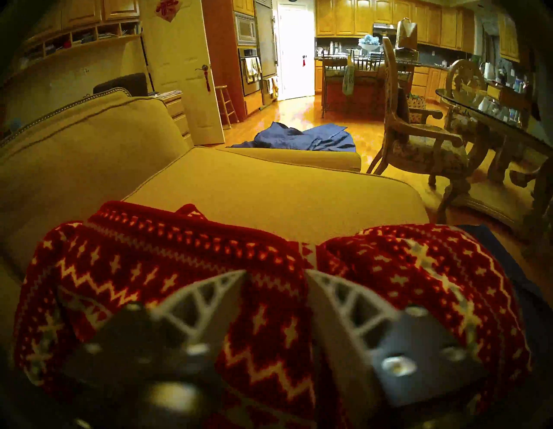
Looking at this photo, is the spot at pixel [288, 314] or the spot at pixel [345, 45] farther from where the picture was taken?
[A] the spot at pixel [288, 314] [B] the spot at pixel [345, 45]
B
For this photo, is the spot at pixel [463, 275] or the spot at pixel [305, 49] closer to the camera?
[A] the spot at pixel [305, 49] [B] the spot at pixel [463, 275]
B
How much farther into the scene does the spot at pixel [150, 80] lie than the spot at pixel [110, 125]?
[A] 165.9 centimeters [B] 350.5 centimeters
A
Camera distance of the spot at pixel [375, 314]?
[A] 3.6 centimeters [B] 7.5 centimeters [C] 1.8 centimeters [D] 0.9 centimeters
B
